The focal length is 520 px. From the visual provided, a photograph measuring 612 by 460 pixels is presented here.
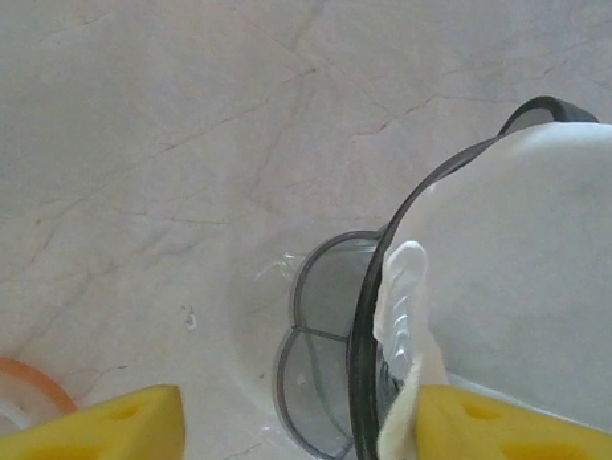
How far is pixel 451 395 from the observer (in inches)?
3.31

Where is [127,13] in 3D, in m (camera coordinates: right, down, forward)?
(-0.098, -0.118, 0.278)

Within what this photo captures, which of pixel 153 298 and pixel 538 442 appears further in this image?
pixel 153 298

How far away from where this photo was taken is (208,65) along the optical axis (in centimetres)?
28.8

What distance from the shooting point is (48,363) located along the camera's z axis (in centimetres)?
24.1

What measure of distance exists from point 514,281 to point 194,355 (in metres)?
0.190

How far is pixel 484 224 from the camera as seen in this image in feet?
0.332

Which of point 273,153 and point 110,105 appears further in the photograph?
point 273,153

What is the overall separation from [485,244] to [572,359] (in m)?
0.036

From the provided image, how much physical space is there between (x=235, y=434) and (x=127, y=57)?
20.4 cm

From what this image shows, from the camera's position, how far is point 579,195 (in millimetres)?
109

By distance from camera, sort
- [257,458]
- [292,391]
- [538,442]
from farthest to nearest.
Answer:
[257,458] > [292,391] > [538,442]

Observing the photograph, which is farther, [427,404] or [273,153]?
[273,153]

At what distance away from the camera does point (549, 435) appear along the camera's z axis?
7.2cm

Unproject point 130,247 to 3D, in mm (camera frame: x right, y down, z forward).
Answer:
(-89, 9, 261)

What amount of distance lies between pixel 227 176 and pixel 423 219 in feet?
0.650

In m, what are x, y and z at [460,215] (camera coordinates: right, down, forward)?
(0.029, -0.003, 0.098)

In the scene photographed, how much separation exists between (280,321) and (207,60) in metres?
0.150

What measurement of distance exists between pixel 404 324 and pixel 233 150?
8.30 inches

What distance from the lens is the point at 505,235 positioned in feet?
0.344

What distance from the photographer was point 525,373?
111 millimetres

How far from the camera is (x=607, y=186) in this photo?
11.0cm

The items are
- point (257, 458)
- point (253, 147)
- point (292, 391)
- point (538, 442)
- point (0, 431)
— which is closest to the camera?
point (538, 442)
